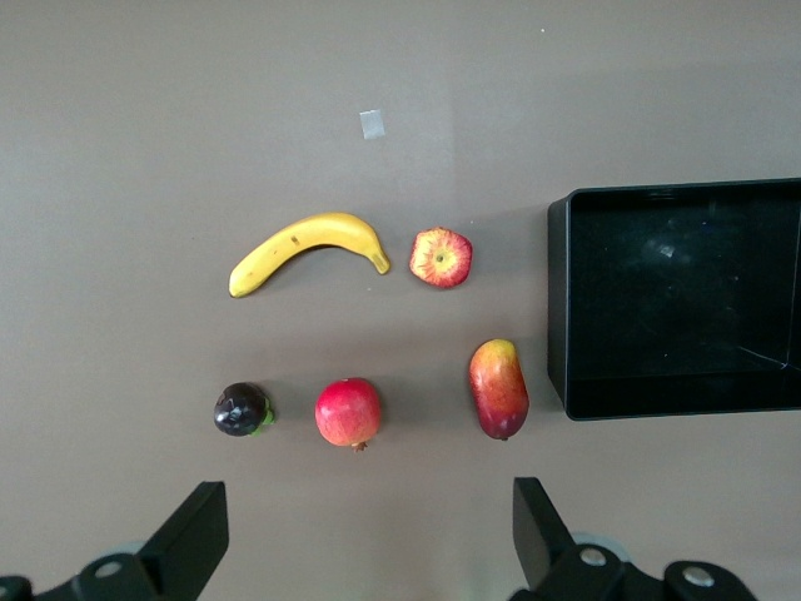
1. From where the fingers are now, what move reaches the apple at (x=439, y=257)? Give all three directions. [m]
right 0.048, up 0.083, forward 0.366
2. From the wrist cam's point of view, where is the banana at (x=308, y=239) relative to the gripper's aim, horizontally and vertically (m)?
left 0.098, up 0.102
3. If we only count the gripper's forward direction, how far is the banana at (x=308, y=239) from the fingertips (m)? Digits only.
0.389
